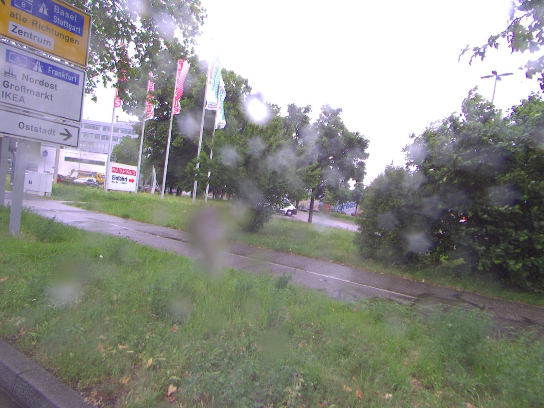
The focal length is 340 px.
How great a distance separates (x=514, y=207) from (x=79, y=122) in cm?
1012

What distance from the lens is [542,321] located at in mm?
5902

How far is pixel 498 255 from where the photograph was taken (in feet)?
25.3

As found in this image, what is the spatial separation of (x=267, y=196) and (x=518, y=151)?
814 cm

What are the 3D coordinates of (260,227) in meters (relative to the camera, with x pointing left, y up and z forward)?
(0.44, -0.91, 13.41)

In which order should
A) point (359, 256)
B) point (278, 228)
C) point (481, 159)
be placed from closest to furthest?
point (481, 159), point (359, 256), point (278, 228)

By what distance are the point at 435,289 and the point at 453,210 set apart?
2.29 meters

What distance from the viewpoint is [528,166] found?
892 cm

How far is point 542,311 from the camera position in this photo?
6648 mm

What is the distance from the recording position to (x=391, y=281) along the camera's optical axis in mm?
7797

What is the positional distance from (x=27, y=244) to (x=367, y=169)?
60.8 feet

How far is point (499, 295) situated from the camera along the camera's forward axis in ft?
24.4

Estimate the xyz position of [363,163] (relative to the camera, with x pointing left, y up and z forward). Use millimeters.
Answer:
(-5781, 2482, 21146)

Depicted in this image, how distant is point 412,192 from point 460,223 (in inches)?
66.9

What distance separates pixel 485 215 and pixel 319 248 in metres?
4.93

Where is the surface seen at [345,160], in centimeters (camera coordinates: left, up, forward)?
(-406, 230, 1850)

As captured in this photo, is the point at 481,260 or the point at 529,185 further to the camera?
the point at 481,260

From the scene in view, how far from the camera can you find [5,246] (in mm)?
6264

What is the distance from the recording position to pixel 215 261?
25.6ft

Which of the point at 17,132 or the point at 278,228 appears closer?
the point at 17,132

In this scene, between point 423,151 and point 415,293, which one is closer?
point 415,293

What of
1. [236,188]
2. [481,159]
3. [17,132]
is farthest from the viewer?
[236,188]

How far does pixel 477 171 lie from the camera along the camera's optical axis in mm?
8385
